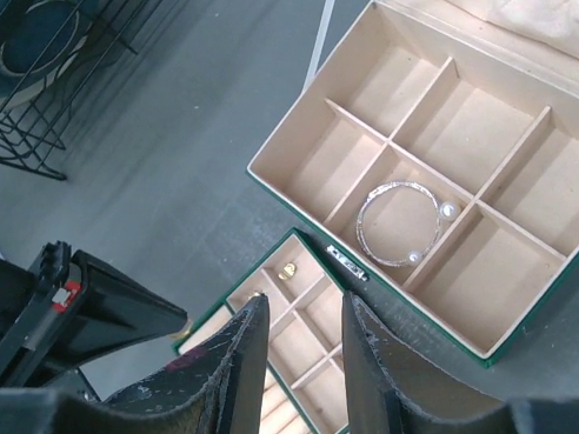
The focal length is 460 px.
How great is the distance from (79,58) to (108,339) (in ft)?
1.368

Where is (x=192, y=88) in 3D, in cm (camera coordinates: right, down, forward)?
(-10.2, -13.6, 50.3)

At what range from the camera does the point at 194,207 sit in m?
0.464

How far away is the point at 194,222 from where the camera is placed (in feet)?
1.506

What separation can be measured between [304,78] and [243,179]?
4.41 inches

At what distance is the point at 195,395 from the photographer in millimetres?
71

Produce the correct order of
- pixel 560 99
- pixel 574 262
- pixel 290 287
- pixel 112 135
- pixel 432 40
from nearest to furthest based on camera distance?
pixel 574 262 < pixel 560 99 < pixel 432 40 < pixel 290 287 < pixel 112 135

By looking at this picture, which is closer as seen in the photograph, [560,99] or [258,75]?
[560,99]

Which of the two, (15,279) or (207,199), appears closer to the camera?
(15,279)

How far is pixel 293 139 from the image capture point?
1.266 feet

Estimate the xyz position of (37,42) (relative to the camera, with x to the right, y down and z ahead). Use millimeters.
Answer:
(-240, -166, 461)

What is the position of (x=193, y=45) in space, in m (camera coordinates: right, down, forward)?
(-0.104, -0.186, 0.518)

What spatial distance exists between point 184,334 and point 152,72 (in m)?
0.298

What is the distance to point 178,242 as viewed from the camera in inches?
18.18

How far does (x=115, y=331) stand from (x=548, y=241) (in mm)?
303

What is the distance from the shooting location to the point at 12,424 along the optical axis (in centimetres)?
3.3

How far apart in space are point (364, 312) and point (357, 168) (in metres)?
0.278

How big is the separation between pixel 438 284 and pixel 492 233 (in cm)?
5.4

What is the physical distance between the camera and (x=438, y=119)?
36.9 centimetres

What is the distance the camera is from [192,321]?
17.00 inches

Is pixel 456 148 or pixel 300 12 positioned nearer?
pixel 456 148

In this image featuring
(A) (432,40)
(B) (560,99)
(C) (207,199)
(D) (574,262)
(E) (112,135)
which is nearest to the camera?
(D) (574,262)

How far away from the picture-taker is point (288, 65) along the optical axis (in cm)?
45.6
